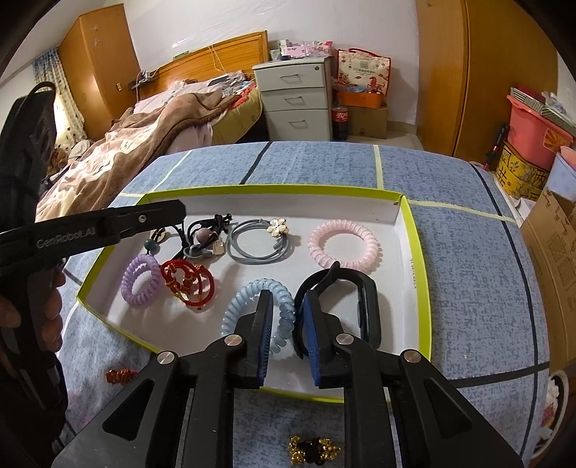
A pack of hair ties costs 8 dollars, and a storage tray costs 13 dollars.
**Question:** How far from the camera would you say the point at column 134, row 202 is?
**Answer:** 0.284 m

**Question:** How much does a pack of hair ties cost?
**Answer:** A pack of hair ties costs 8 dollars.

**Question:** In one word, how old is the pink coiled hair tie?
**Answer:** Unknown

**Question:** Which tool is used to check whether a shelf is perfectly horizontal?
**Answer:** A spirit level

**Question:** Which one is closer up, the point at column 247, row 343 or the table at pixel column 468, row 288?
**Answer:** the point at column 247, row 343

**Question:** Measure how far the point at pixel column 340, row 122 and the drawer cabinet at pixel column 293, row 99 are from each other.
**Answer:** 0.350 m

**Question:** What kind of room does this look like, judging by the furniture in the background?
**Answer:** It looks like a bedroom, with a bed along the wall and a drawer cabinet beside it.

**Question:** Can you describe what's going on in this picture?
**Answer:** A gripper is held over a white tray with a green rim that contains several hair ties, on a table covered with a grey-blue cloth.

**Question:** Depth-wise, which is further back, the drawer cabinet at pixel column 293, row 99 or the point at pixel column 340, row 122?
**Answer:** the point at pixel column 340, row 122

